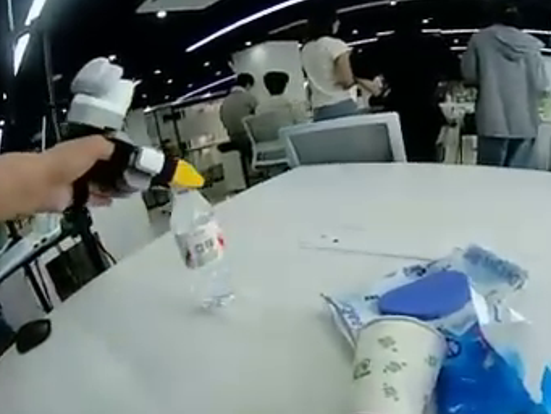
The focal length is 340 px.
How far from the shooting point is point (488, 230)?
47.9 centimetres

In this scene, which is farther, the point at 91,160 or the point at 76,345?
the point at 76,345

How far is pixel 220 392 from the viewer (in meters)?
0.301

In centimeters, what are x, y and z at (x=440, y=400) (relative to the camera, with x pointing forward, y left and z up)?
(20.8, -12.1, -14.5)

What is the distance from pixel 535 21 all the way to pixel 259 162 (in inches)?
182.73

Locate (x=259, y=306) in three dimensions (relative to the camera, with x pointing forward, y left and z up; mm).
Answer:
(433, 23, -127)

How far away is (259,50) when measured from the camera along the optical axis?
512.5cm

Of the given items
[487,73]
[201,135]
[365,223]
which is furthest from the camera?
[201,135]

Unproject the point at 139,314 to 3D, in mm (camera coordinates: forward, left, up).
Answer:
(501, 225, -154)

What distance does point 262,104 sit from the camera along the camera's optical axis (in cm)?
347.7

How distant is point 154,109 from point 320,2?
308.8 cm

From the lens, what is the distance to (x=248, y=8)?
179.03 inches

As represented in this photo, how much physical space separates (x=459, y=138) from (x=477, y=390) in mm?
2570

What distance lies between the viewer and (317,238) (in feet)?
1.965

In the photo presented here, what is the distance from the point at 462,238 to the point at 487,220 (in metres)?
0.092

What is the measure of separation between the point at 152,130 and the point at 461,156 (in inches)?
186.30

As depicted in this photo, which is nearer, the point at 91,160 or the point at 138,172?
the point at 91,160

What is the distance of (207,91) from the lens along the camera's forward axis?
5.767m

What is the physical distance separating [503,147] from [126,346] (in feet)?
6.618

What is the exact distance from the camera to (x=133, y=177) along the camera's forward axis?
339mm

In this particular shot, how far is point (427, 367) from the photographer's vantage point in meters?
0.198

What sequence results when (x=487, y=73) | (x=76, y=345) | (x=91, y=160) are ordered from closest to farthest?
(x=91, y=160) < (x=76, y=345) < (x=487, y=73)

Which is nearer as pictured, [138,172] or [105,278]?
[138,172]
